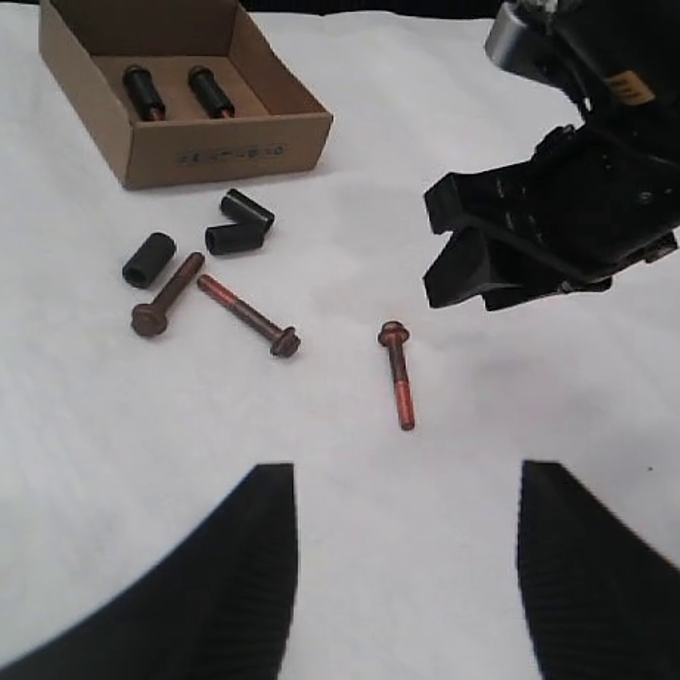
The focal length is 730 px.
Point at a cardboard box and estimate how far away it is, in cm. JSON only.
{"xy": [230, 145], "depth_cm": 47.8}
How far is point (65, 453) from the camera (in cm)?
34.5
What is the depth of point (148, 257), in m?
0.415
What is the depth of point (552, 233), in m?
0.328
